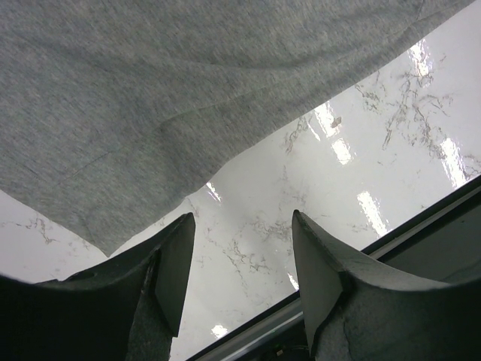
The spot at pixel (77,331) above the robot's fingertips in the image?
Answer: no
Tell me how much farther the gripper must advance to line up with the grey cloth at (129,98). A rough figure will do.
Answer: 4 inches
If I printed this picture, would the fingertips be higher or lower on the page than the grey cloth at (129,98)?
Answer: lower
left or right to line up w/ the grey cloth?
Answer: left
